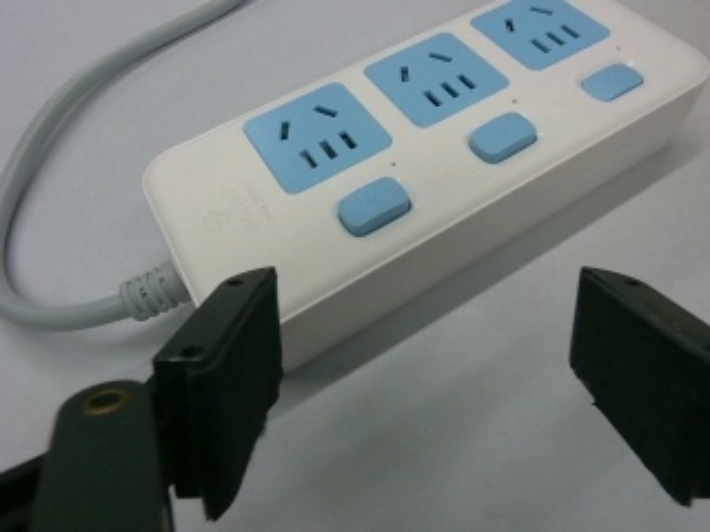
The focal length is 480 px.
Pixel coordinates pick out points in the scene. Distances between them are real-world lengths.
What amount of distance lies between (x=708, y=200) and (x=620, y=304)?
0.104 meters

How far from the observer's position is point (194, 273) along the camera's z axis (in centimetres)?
12.2

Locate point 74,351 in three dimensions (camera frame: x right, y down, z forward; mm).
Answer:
(-82, 25, 147)

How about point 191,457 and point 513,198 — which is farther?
point 513,198

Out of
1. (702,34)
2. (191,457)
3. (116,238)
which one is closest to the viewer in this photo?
(191,457)

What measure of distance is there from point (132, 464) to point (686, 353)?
0.238 feet

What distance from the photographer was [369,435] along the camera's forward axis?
125 millimetres

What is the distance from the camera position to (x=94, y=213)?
0.175 metres

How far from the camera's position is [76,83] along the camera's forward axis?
8.06 inches

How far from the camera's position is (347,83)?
0.151 m

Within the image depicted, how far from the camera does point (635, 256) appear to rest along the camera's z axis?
0.141 meters

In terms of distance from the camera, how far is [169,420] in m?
0.068

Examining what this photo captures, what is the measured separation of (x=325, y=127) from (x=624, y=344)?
0.328 feet

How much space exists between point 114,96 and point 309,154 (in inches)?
4.68

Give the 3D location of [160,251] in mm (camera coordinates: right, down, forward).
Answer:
(-63, -5, 163)

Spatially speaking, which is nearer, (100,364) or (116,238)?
(100,364)

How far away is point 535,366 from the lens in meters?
0.128

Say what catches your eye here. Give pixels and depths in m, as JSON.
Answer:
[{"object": "power strip", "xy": [418, 142], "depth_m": 0.135}]
